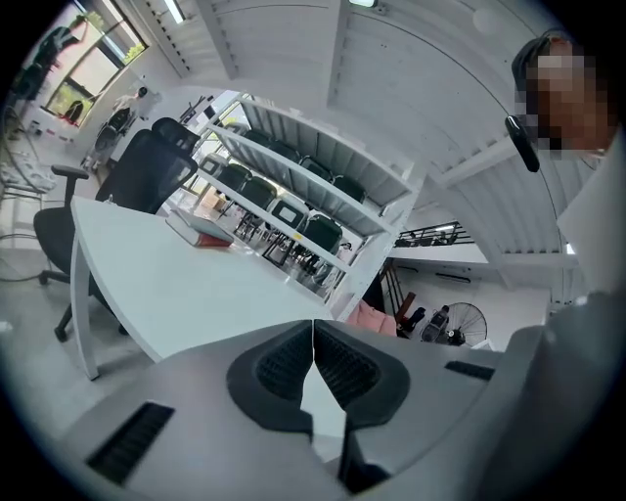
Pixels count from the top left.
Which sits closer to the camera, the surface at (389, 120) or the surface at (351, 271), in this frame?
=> The surface at (351, 271)
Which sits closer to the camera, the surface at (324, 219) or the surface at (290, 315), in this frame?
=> The surface at (290, 315)
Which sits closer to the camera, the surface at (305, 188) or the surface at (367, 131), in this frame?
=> The surface at (305, 188)
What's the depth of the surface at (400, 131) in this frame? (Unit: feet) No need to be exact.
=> 5ft
